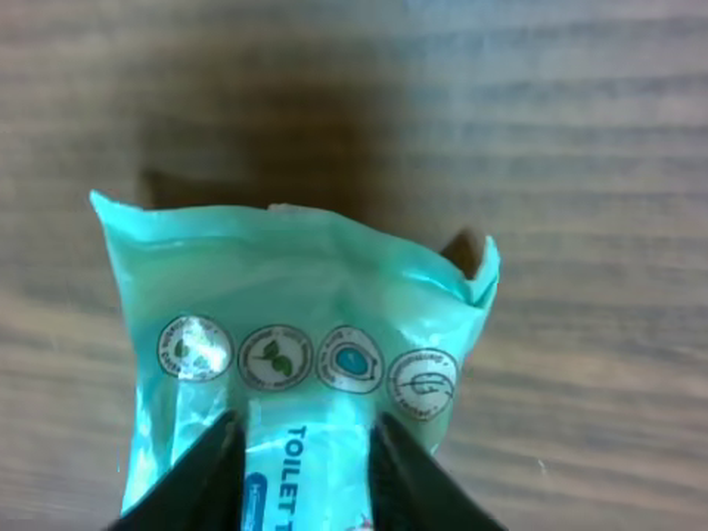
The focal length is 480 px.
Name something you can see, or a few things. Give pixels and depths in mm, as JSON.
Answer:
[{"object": "teal wipes packet", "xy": [295, 309], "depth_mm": 89}]

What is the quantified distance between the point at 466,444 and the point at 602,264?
5.5 centimetres

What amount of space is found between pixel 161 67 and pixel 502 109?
2.78 inches

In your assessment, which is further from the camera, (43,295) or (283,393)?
(43,295)

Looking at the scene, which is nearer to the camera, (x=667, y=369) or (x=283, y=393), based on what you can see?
(x=283, y=393)

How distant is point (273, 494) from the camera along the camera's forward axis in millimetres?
86

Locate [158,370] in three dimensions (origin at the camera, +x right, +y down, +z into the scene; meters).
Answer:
(-0.037, 0.020, 0.087)

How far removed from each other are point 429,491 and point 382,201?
0.060 meters

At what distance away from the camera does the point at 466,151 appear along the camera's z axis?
10.3 cm

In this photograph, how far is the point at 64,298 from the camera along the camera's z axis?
0.110 meters

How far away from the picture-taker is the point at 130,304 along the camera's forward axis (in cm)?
8.8

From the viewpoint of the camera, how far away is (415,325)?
0.094 meters

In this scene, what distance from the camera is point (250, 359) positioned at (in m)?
0.087

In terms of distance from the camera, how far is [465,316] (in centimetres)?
9.9

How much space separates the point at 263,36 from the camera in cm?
9.4

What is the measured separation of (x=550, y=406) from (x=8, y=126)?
0.142 m

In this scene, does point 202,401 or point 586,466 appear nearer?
point 202,401

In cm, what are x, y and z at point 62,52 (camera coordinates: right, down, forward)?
(-6.1, -4.5, 9.3)
